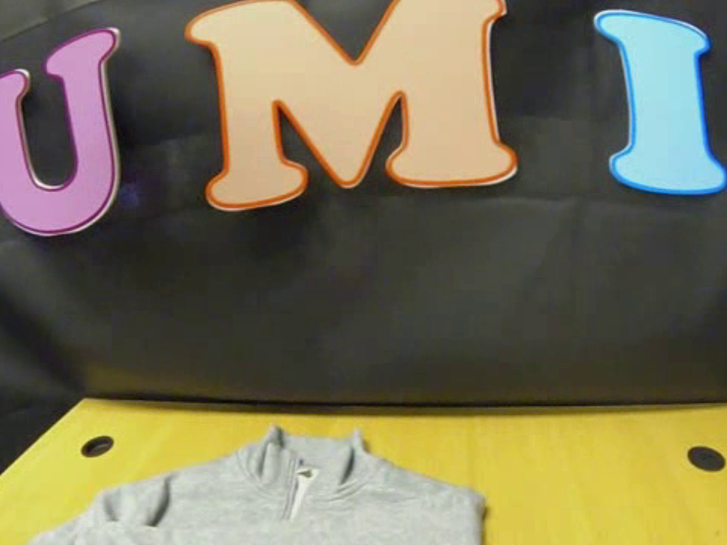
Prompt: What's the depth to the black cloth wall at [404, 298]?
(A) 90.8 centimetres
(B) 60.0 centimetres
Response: B

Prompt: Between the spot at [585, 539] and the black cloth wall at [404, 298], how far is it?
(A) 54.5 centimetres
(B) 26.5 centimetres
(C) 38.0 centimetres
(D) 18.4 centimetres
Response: C

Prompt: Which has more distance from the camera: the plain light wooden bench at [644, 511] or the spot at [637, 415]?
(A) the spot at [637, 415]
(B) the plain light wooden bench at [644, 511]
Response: A

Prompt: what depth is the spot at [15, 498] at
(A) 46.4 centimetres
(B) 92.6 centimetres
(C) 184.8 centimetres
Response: A

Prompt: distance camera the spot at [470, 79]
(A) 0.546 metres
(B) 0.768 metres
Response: A

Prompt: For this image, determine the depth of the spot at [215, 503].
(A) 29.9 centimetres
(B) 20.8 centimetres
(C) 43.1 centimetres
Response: C

